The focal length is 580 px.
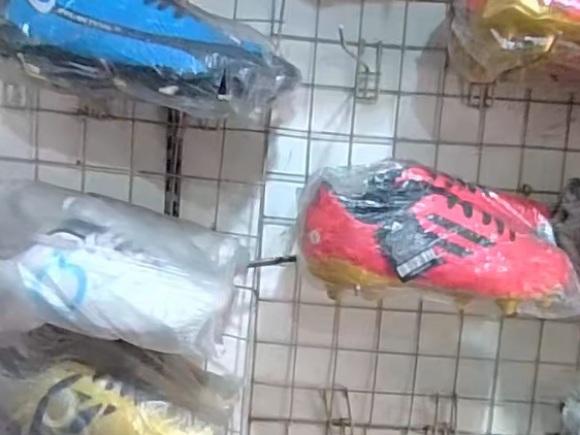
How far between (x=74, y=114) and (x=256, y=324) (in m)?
0.33

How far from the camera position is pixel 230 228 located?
27.20 inches

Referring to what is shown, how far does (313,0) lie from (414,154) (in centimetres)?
20.6

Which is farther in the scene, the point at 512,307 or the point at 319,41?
the point at 319,41

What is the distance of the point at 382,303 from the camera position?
27.54 inches

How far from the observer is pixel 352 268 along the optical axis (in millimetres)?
512

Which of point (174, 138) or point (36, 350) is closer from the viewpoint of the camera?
point (36, 350)

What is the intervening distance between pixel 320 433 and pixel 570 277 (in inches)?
14.67

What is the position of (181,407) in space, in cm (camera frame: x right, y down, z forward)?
(-10.3, 18.2, 55.2)

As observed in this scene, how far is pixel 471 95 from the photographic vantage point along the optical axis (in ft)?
2.18

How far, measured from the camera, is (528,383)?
2.306 feet

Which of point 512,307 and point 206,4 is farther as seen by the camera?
point 206,4

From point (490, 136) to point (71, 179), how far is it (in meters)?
0.49

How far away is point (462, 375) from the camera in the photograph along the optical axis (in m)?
0.70

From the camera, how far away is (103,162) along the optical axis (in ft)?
2.29

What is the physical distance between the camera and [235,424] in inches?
28.15

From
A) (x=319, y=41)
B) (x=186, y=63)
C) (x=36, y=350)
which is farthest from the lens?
(x=319, y=41)

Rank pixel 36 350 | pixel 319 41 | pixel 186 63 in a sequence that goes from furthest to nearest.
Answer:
1. pixel 319 41
2. pixel 36 350
3. pixel 186 63

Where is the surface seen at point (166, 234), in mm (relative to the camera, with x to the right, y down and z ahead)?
(-121, 17, 579)

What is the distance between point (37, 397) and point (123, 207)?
0.20m

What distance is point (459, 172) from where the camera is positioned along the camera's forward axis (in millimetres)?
676

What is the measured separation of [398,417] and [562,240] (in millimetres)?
301

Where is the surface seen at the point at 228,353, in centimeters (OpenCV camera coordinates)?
(-7.5, 16.8, 71.7)
